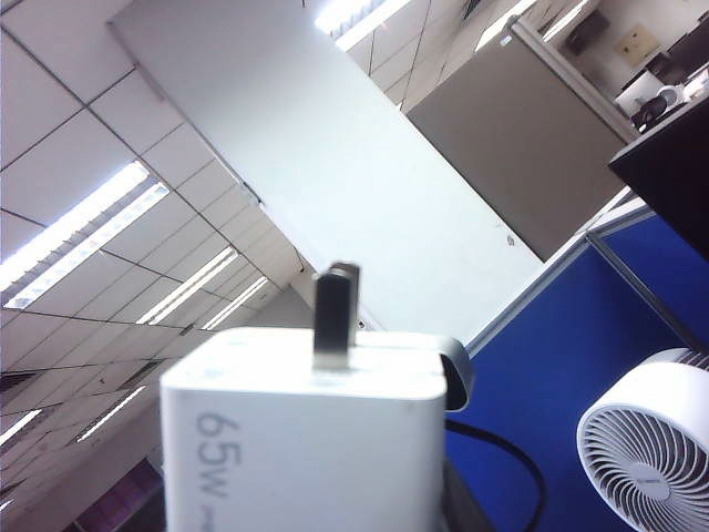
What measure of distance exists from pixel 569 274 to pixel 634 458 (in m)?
0.263

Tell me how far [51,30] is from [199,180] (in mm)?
1461

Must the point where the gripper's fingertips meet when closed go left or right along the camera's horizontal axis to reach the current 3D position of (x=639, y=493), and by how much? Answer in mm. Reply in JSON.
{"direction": "right", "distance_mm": 335}

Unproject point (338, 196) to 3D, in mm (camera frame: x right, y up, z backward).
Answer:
(-84, 255, -1892)

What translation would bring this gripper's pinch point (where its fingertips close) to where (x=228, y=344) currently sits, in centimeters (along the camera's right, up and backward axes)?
(-1.6, 2.2, -0.1)

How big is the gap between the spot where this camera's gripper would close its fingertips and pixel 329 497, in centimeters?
1.6

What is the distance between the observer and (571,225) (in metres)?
1.887

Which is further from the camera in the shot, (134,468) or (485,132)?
(134,468)

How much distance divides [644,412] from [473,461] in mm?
240

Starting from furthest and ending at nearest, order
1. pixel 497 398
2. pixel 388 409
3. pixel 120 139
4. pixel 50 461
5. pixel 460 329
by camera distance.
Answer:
pixel 50 461, pixel 120 139, pixel 460 329, pixel 497 398, pixel 388 409

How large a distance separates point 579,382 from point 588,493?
147mm

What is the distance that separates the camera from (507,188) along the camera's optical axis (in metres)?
1.924

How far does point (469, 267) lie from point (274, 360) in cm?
182.8

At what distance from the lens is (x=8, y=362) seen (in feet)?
10.567

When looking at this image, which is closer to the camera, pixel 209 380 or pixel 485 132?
pixel 209 380

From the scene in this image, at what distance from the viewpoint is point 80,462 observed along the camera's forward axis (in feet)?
17.861

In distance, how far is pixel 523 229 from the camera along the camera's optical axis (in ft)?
6.232

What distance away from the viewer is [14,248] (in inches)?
99.60

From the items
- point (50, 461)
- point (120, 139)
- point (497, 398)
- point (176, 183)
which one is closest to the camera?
point (497, 398)

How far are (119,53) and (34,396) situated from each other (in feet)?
9.704

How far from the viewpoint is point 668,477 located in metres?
0.548

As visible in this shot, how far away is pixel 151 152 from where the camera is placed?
8.928ft

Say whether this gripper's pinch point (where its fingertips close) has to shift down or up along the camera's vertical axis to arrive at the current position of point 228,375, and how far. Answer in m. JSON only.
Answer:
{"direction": "up", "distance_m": 0.020}

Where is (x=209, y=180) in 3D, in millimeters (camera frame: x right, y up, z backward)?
(-993, 555, -3322)

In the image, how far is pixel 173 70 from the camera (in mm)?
1949

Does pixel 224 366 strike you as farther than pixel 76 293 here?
No

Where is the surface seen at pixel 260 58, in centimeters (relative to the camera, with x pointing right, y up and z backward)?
(-39.0, 80.5, -197.4)
